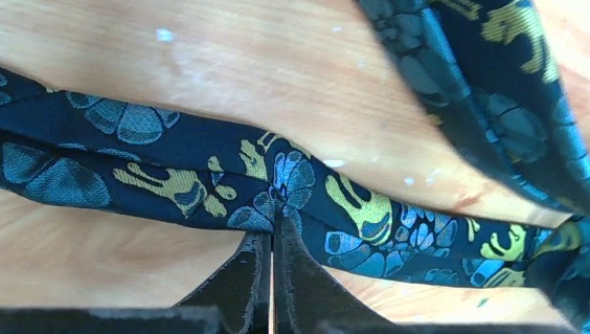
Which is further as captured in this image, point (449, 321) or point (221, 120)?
point (449, 321)

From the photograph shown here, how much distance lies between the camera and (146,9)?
0.114 meters

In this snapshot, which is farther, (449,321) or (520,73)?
(449,321)

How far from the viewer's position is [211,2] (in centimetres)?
12.1

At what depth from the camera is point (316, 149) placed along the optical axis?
15.3 centimetres

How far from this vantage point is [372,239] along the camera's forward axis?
0.169 meters

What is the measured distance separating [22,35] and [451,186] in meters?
0.161

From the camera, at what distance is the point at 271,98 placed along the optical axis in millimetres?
139

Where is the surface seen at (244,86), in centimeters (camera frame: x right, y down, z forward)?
(-1.5, -2.4, 13.3)

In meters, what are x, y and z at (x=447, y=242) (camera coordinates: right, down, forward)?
(0.064, 0.032, 0.192)

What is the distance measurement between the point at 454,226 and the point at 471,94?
0.245 feet

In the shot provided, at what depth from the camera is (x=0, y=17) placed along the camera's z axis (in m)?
0.100

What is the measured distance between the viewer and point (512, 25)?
0.110m

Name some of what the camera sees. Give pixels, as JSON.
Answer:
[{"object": "tie", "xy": [140, 171]}]

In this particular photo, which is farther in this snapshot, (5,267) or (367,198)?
(367,198)

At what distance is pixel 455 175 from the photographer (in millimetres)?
190

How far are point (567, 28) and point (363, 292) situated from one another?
5.46 inches

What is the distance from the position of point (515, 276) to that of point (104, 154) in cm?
20.4
